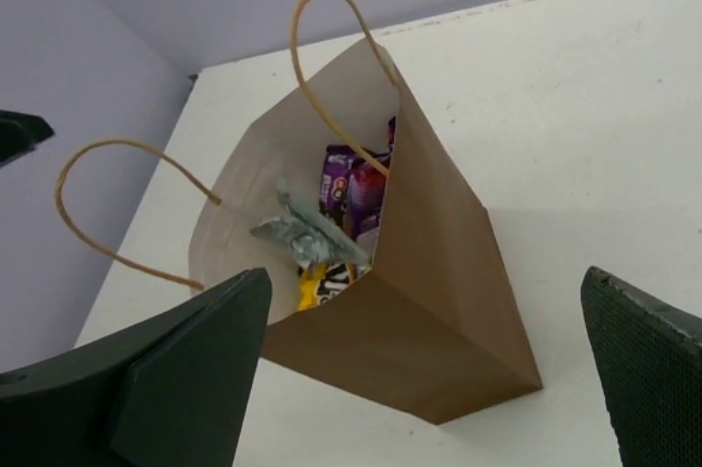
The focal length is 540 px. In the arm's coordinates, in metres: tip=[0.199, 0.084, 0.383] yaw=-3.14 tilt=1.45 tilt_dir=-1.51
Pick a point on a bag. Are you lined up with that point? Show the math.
Bag: at (423, 338)
Where the gripper would land if lowered vertically: (620, 450)
Error right in the picture ~ -0.089 m
Error up in the picture ~ 0.050 m
Picture right, in the arm's axes = (cos(yaw), sin(yaw)) = (cos(-3.14), sin(-3.14)) = (-1.000, -0.002)
Picture up, in the arm's axes = (-sin(yaw), cos(yaw)) = (0.002, -1.000)
Move = error right * picture right + error up * picture up = -0.089 * (-1.000, -0.002) + 0.050 * (0.002, -1.000) = (0.089, -0.050) m
New position = tip + move = (0.199, 0.084) + (0.089, -0.050) = (0.288, 0.034) m
Length of the move = sqrt(0.089**2 + (-0.050)**2) = 0.102 m
Lined up (within 0.02 m)? 0.102 >= 0.02, so no
